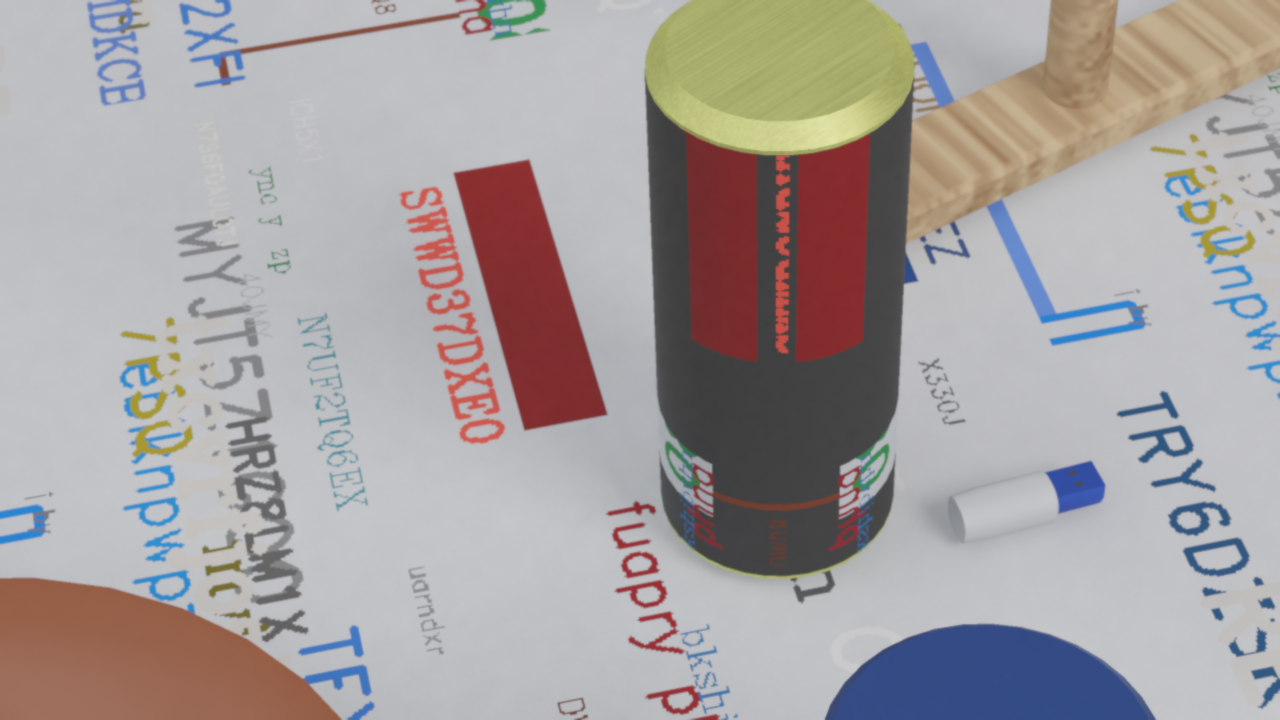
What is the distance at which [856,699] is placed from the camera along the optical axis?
1.597 ft

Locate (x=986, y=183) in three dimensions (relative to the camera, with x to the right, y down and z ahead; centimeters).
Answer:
(8.7, -4.4, 70.7)

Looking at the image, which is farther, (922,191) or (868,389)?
(922,191)

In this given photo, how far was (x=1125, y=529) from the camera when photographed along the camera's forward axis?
0.64 meters

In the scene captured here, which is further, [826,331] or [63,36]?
[63,36]

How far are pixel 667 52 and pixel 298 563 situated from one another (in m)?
0.16

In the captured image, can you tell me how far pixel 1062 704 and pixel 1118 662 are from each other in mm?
131

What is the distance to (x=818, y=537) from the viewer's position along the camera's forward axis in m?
0.62

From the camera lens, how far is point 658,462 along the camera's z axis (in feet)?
2.16

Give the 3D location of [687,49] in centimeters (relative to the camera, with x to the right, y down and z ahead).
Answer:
(0.9, -6.1, 55.2)

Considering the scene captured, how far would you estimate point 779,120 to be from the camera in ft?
1.76

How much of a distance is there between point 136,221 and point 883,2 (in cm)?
21.2

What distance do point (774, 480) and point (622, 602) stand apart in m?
0.05

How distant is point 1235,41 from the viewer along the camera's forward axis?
73.9cm

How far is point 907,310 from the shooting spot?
2.264ft

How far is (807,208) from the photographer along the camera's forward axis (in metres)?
0.55

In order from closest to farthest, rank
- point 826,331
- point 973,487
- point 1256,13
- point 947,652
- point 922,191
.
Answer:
1. point 947,652
2. point 826,331
3. point 973,487
4. point 922,191
5. point 1256,13
